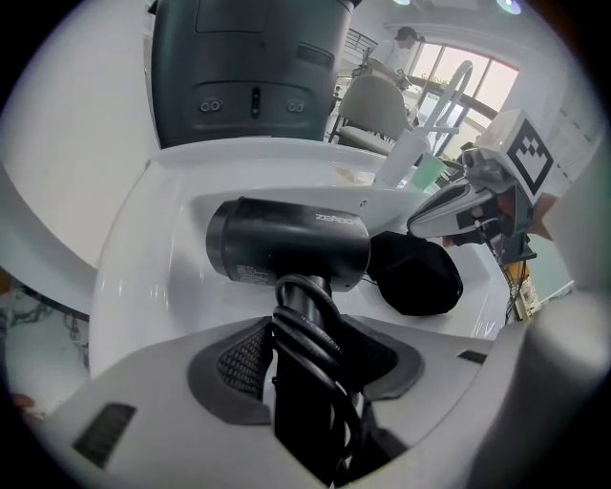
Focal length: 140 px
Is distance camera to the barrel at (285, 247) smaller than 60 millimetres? no
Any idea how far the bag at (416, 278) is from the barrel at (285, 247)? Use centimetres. 27.7
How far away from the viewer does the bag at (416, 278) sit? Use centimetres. 23.7
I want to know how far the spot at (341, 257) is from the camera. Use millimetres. 108
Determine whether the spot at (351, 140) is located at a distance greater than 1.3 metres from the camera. no
